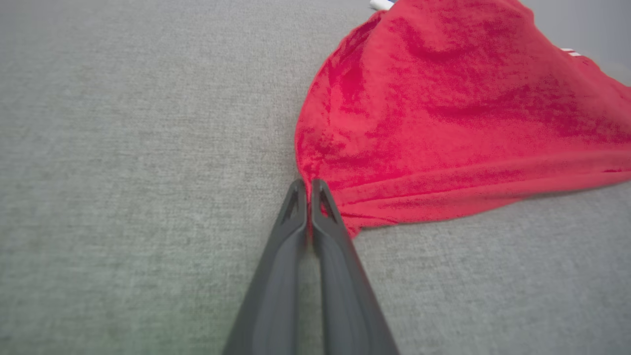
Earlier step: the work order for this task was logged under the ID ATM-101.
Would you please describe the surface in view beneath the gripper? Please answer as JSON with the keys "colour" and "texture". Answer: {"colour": "grey", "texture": "woven, fabric-like"}
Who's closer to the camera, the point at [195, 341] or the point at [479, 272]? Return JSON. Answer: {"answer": "point at [195, 341]"}
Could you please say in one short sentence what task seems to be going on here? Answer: The gripper seems to be grasping the edge of a red cloth, perhaps to move or fold it.
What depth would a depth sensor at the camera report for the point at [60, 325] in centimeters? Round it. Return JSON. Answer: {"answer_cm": 7}
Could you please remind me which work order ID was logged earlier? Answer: ATM-101
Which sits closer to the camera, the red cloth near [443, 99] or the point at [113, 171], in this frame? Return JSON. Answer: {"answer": "point at [113, 171]"}
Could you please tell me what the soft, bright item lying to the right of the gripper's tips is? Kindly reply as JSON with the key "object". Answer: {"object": "red cloth"}
